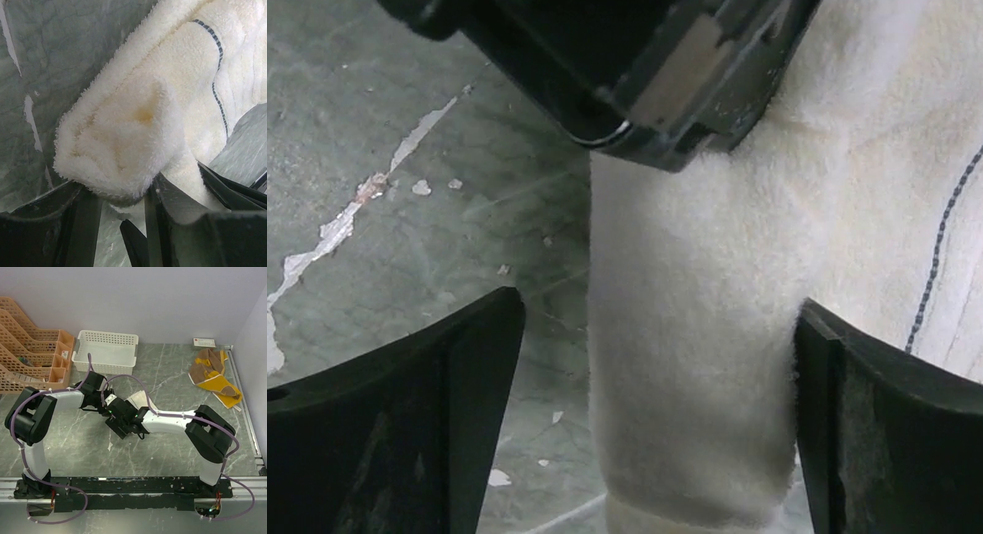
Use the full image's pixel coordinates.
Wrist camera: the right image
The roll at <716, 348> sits 1.3 inches from the gripper's fingertips.
